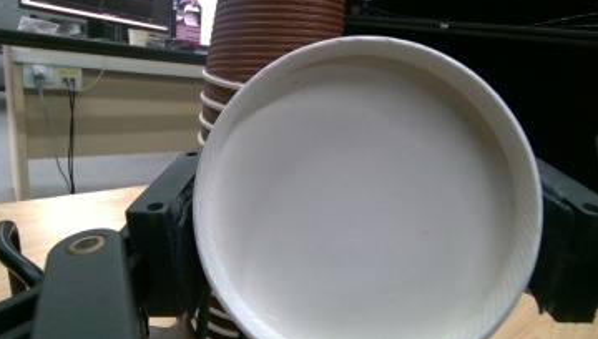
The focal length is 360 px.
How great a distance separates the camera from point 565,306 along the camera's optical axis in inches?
2.91

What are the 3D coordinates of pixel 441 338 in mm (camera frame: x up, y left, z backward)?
(-35, -30, -75)

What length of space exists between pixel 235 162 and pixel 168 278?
0.094ft

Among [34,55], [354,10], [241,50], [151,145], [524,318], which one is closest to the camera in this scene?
[241,50]

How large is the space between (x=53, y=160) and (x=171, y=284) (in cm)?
184.1

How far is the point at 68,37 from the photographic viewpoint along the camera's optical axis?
99.8 centimetres

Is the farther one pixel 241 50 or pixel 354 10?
pixel 354 10

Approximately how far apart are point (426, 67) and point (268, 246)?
5.6 centimetres

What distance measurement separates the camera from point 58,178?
1.654m

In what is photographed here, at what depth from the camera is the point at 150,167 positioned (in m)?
2.326

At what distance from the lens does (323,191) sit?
8.5 centimetres

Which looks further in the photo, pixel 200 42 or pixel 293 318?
pixel 200 42

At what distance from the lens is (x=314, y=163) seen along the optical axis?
8.5cm

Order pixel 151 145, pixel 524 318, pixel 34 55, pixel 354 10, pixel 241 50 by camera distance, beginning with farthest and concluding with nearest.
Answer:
pixel 151 145 → pixel 354 10 → pixel 34 55 → pixel 524 318 → pixel 241 50

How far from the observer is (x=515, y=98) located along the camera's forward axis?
1051mm

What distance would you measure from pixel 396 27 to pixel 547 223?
53.47 inches

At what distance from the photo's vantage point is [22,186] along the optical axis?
1.438m

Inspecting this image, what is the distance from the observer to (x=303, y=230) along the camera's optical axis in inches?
3.33

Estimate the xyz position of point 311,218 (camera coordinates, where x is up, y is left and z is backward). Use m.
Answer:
(-0.011, -0.003, -0.085)

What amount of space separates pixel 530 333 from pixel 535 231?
354 millimetres

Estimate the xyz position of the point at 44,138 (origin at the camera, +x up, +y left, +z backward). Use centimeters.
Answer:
(11.3, 93.1, -135.2)

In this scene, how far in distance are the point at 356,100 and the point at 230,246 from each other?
4.5 centimetres

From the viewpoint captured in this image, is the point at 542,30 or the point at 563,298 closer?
the point at 563,298
